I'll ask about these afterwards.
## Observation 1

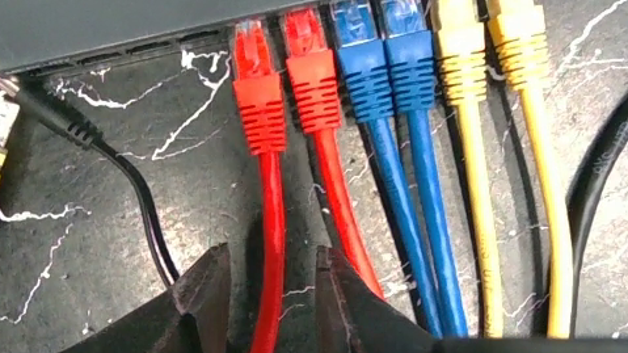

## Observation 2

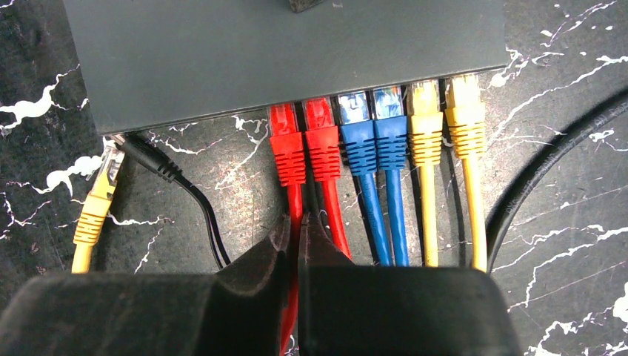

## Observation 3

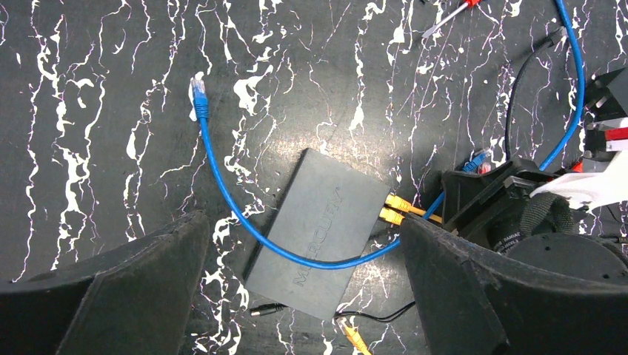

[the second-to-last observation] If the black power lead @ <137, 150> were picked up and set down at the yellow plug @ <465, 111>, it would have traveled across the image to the right.
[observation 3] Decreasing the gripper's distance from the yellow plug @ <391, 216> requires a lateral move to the right.
